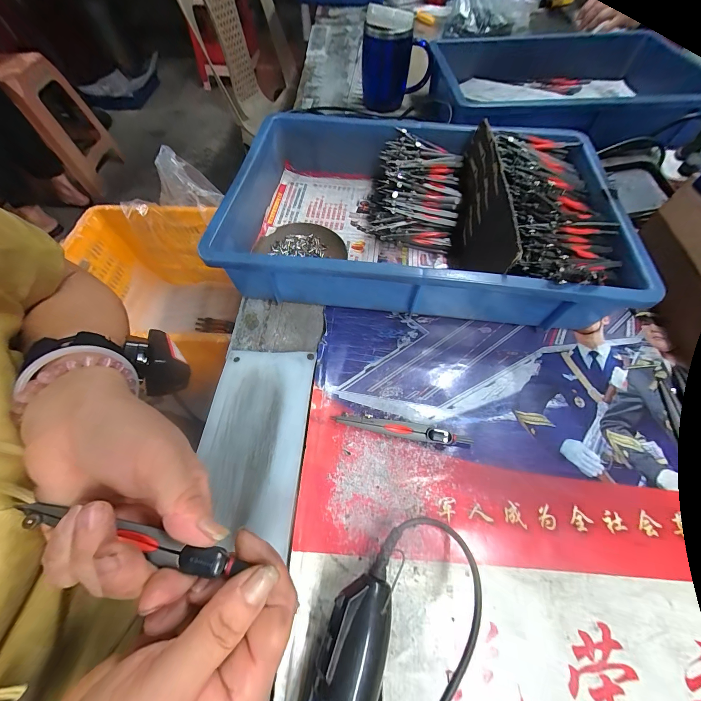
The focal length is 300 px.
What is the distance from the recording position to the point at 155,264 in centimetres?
82.5

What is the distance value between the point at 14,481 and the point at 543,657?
0.362m

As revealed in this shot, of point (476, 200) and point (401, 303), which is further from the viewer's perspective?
point (476, 200)

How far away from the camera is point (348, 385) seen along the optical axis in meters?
0.307

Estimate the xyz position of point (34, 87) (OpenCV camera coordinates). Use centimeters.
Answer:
(-141.7, -117.9, 133.7)

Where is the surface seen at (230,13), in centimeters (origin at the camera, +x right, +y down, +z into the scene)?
(-42.3, -118.5, 105.1)

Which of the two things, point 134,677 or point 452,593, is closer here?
point 134,677

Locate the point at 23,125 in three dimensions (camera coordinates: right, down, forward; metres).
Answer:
(-1.453, -1.001, 1.326)

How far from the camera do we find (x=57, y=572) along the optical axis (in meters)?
0.137

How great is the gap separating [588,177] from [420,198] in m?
0.207

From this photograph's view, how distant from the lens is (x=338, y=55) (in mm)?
773

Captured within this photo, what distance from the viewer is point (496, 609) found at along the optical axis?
0.730 feet

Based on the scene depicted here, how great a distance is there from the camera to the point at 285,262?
0.921 feet

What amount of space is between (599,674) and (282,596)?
0.769 ft

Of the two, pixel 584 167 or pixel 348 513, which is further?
pixel 584 167

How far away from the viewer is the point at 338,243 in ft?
1.279

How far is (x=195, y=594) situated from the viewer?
0.498 ft

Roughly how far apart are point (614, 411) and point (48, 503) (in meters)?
0.443

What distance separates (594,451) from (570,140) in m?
0.405

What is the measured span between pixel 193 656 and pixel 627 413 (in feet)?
1.260

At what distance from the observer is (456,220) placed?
39.2 cm

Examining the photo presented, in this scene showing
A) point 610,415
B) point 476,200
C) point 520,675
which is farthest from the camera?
point 476,200

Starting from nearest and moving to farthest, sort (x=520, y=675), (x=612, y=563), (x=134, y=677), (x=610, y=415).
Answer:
(x=134, y=677) → (x=520, y=675) → (x=612, y=563) → (x=610, y=415)
